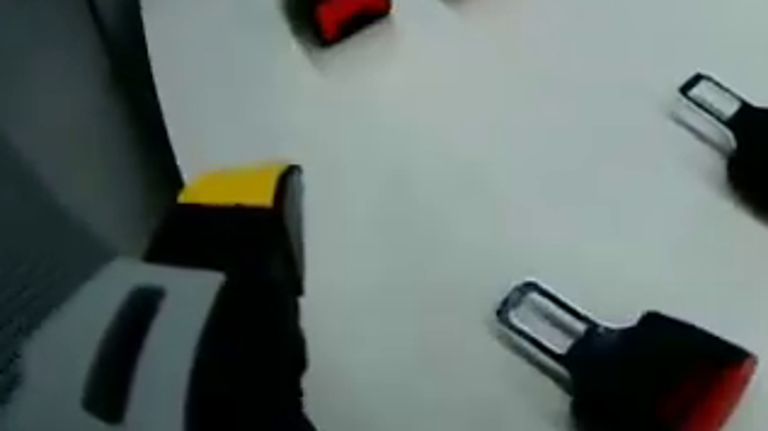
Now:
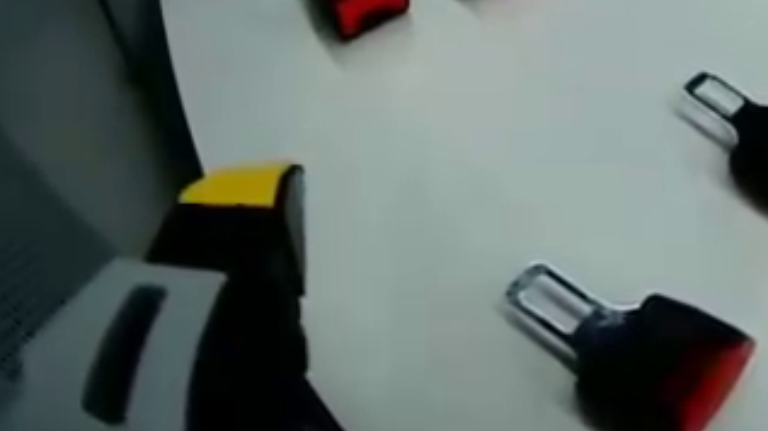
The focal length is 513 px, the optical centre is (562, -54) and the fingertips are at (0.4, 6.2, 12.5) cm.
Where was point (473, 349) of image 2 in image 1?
[464, 369]
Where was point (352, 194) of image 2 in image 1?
[341, 203]
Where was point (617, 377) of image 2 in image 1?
[613, 397]
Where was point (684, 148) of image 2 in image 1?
[680, 154]
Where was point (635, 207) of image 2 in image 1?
[630, 217]
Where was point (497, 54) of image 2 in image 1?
[484, 56]
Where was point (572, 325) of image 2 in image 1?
[566, 344]
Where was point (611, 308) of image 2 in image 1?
[606, 326]
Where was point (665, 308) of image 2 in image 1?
[661, 326]
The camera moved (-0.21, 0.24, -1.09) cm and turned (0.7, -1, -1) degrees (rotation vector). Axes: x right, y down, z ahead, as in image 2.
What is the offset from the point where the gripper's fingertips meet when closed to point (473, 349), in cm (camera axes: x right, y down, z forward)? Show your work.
In image 1: (464, 369)
Lens distortion: too large to triangulate
Estimated depth ≈ 14.3 cm
Right of the camera ≈ -3.3 cm
Down from the camera ≈ 14.8 cm
Offset = (right, down, depth) - fingertips = (-3.3, 14.8, 14.3) - (0.4, 6.2, 12.5) = (-3.7, 8.6, 1.8) cm
Between the fingers? no
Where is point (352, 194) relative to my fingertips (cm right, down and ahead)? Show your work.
In image 1: (341, 203)
Lens distortion: too large to triangulate
Estimated depth ≈ 19.6 cm
Right of the camera ≈ -9.4 cm
Down from the camera ≈ 11.1 cm
Offset = (right, down, depth) - fingertips = (-9.4, 11.1, 19.6) - (0.4, 6.2, 12.5) = (-9.8, 4.9, 7.1) cm
Between the fingers? no
